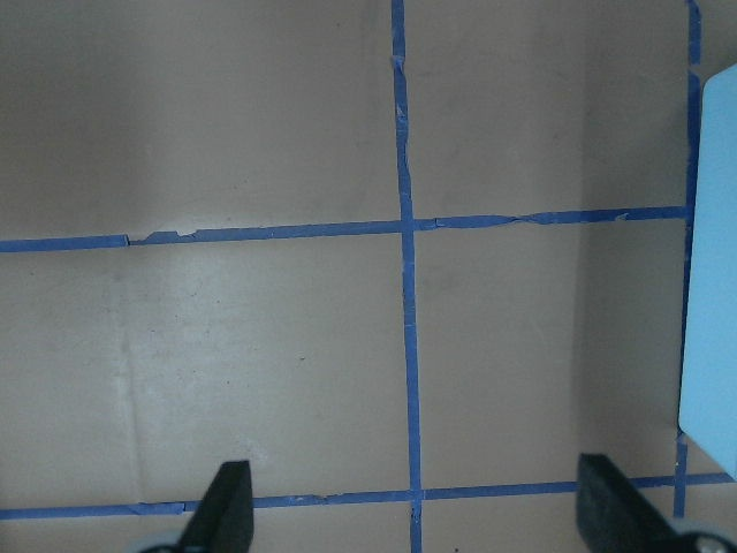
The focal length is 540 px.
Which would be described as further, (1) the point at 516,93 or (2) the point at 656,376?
(2) the point at 656,376

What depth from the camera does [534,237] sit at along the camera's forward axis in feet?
1.466

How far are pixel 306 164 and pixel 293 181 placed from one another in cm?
1.8

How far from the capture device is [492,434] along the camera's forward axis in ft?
1.546

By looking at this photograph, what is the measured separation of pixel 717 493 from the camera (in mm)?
481

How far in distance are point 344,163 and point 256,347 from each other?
173mm

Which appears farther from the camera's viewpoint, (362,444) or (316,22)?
(362,444)

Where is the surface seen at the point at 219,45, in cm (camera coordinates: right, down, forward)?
(-12.0, -18.2, 42.2)

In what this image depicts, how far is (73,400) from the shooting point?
0.463m

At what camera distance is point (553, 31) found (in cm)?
42.4

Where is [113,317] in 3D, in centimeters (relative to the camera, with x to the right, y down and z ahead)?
(-21.8, 3.5, 45.3)

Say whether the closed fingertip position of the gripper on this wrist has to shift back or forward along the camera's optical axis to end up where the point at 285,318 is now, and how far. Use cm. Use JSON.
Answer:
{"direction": "forward", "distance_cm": 29.4}

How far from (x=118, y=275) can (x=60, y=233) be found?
58mm

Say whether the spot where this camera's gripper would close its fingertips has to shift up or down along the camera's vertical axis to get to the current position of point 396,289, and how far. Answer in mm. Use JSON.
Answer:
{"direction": "up", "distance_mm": 46}

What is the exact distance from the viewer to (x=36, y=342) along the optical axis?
0.455m

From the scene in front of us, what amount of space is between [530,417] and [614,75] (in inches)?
11.55

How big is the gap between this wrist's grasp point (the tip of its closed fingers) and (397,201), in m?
0.306

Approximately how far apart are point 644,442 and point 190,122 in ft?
1.558

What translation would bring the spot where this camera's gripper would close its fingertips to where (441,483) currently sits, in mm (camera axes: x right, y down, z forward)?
(51, 127, 317)

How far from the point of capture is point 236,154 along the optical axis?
1.426ft

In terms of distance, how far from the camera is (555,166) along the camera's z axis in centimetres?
43.9

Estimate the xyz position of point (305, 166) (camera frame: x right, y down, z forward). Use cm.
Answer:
(-5.3, -9.0, 43.7)

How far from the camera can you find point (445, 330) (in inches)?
18.01

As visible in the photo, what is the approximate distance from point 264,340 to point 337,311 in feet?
0.222
